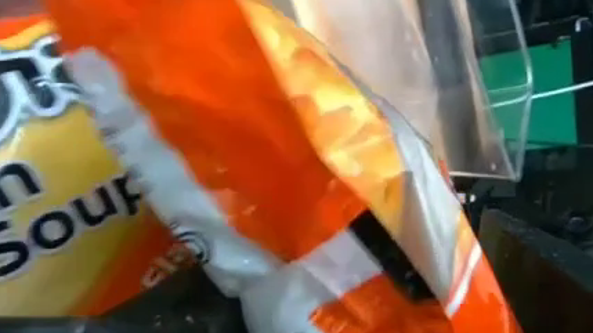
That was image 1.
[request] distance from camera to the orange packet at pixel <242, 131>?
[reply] 7 centimetres.
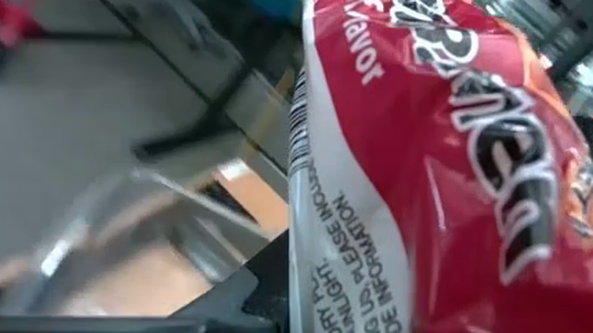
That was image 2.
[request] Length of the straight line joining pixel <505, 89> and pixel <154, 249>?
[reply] 33 centimetres.
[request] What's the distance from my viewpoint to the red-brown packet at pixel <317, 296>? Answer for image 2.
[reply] 7 centimetres.
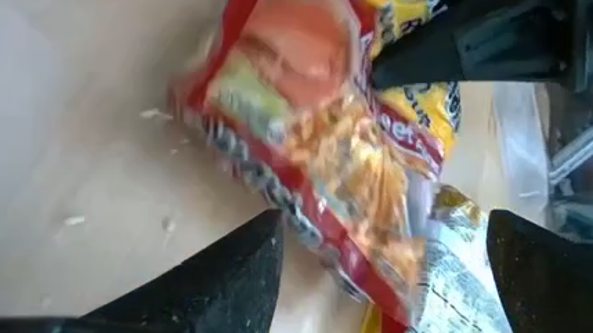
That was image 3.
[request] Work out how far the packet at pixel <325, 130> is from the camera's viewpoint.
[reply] 14 centimetres.
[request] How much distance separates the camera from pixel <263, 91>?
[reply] 13 centimetres.
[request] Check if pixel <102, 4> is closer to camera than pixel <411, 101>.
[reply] Yes.
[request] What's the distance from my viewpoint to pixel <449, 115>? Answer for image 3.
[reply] 19 centimetres.
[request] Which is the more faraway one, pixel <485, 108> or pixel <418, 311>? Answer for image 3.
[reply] Pixel <485, 108>.
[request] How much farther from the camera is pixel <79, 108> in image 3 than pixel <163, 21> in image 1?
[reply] 5 centimetres.
